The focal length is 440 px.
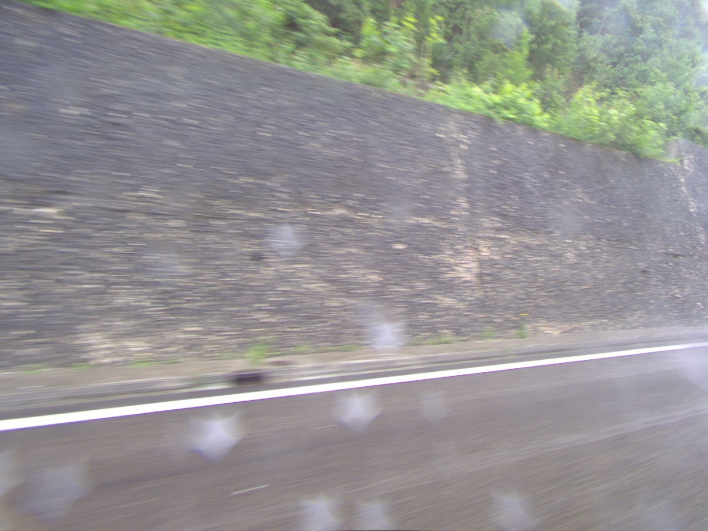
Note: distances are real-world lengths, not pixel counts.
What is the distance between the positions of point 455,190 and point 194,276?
561 centimetres

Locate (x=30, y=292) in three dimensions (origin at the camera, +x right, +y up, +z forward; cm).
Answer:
(-410, -33, 584)

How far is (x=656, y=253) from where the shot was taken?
39.6 ft

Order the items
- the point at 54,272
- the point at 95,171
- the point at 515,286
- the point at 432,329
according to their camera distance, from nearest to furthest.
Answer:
the point at 54,272
the point at 95,171
the point at 432,329
the point at 515,286

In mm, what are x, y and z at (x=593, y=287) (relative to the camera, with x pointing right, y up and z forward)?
(6003, -533, 10511)

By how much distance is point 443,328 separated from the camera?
8271 millimetres

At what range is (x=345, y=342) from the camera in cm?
738

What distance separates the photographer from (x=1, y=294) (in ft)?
18.7

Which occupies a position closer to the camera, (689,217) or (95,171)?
(95,171)

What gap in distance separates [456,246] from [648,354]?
392cm

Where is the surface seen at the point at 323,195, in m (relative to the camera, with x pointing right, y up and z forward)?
(-0.54, 1.22, 7.97)

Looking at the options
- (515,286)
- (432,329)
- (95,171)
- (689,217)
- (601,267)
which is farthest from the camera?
(689,217)

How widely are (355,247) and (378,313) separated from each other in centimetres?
123

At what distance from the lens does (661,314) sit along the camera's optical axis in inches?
451

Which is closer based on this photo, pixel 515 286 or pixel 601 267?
pixel 515 286

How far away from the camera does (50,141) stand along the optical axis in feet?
21.1

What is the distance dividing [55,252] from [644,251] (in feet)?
44.3

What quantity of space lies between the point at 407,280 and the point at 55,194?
18.3ft

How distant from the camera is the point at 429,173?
30.2 feet

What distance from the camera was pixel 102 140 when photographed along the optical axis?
22.0 ft

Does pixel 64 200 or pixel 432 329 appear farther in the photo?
pixel 432 329

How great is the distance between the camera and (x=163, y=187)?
687 cm

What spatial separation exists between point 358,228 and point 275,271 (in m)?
1.80
